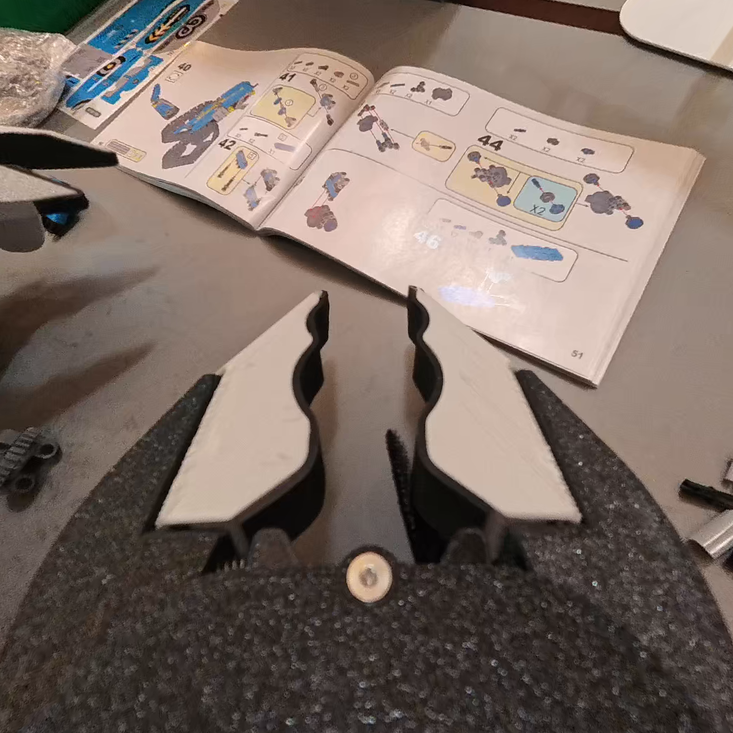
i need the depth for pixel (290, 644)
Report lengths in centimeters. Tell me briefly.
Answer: I'd estimate 4.9 cm.
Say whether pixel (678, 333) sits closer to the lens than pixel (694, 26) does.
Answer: yep
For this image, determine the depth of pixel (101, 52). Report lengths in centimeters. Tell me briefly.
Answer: It's roughly 32.6 cm from the lens.
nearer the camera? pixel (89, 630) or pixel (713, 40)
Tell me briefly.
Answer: Closer: pixel (89, 630)
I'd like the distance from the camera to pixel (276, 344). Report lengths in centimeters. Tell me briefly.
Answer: Pixel (276, 344) sits about 10.4 cm away.
